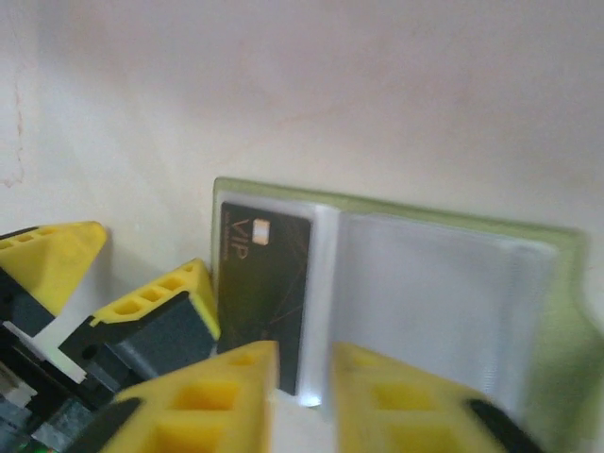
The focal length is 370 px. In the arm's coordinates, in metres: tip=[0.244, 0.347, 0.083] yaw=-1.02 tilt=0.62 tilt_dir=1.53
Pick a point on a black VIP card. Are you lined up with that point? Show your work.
Black VIP card: at (262, 271)
Going straight down, the gripper lands at: (386, 292)
Gap right in the image ≈ -0.061 m
Gap up in the image ≈ 0.001 m
Image right, in the arm's axes = (cos(yaw), sin(yaw)) = (cos(-1.02), sin(-1.02)) = (0.523, -0.852)
Image up, in the arm's axes = (-sin(yaw), cos(yaw)) = (0.852, 0.523)
Move = gap right · image right + gap up · image up = -0.061 · (0.523, -0.852) + 0.001 · (0.852, 0.523) = (-0.031, 0.052) m
Target = tip + move = (0.244, 0.347) + (-0.031, 0.052) = (0.213, 0.399) m
Distance to move = √((-0.031)² + 0.052²) = 0.061 m
Lined up (within 0.02 m)? 0.061 ≥ 0.02, so no
